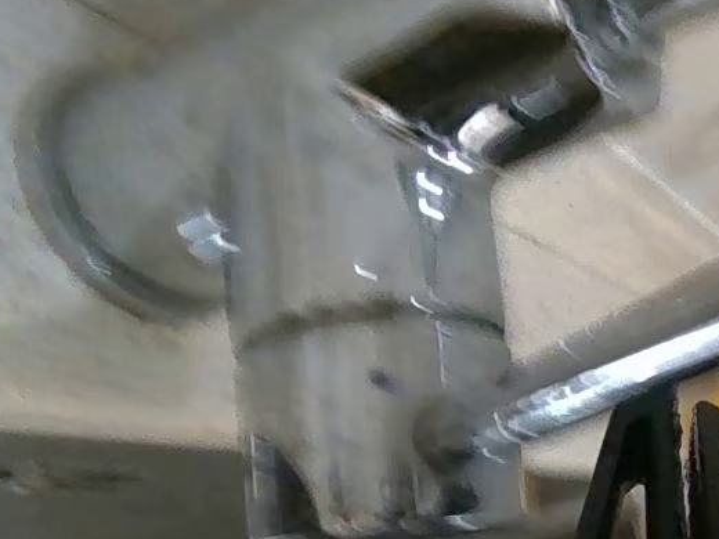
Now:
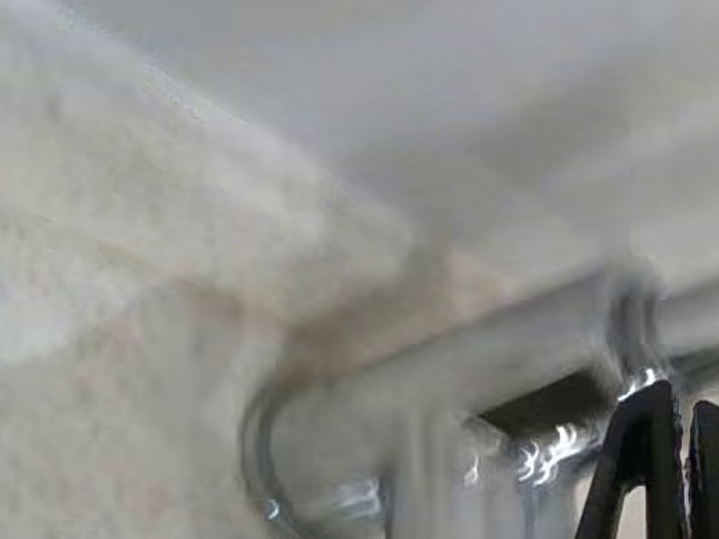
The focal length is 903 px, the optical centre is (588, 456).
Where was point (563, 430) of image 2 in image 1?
[476, 113]
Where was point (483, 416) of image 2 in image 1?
[361, 84]
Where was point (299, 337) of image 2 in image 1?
[93, 16]
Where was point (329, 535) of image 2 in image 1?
[163, 286]
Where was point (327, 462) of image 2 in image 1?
[145, 170]
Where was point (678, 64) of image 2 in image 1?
out of view
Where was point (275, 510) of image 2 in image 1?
[87, 257]
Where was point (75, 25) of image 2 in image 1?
out of view
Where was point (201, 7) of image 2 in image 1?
out of view
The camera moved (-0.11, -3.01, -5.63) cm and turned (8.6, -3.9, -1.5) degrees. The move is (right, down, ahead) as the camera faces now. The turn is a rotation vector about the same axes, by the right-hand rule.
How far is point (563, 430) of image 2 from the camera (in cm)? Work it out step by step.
In image 1: (476, 113)
Lens distortion: small
Without the rotation = (476, 113) rotated by (-8.6, 3.9, 1.5) degrees = (548, 260)
Shift in y = 260 - 430 = -170 px
Pixels from centre = 260 - 456 = -196 px
Depth = (focal length * move down - pixels from centre * move ahead) / shift = (903 * (-3.01) - (-196) * (-5.63)) / (-170) = (-2718.03 - 1103.48) / (-170) = -3821.51 / (-170) = 22.5 cm
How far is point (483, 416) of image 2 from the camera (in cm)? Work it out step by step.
In image 1: (361, 84)
Lens distortion: small
Without the rotation = (361, 84) rotated by (-8.6, 3.9, 1.5) degrees = (442, 234)
Shift in y = 234 - 416 = -182 px
Pixels from centre = 234 - 456 = -222 px
Depth = (focal length * move down - pixels from centre * move ahead) / shift = (903 * (-3.01) - (-222) * (-5.63)) / (-182) = (-2718.03 - 1249.86) / (-182) = -3967.89 / (-182) = 21.8 cm
